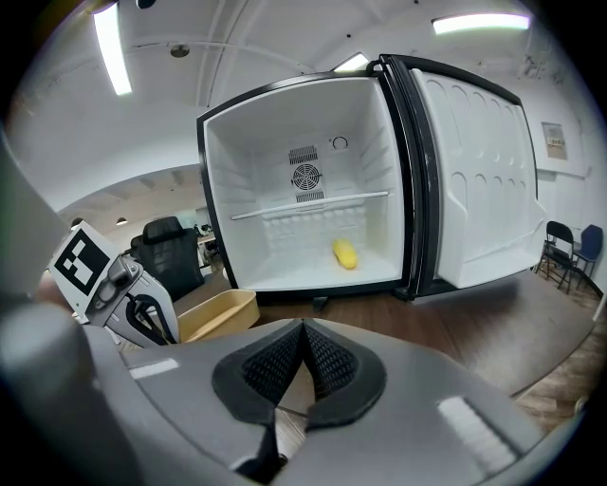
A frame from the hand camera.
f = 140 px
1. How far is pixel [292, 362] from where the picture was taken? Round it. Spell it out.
Eight centimetres
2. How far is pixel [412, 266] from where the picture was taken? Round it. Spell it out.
Twenty-five centimetres
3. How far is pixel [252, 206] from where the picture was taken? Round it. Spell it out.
Forty-four centimetres
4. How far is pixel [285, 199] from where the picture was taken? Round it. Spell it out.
Forty-seven centimetres
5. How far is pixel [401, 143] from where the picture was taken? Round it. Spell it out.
Twenty centimetres
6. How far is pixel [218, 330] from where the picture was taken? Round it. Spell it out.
Seventeen centimetres
